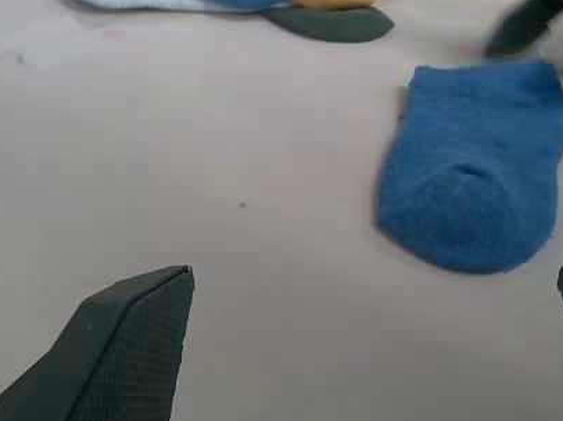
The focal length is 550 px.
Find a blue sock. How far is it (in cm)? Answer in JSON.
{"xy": [469, 177], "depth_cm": 20.3}
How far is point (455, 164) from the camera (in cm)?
21.4
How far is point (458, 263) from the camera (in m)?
0.193
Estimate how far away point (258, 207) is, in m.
0.212
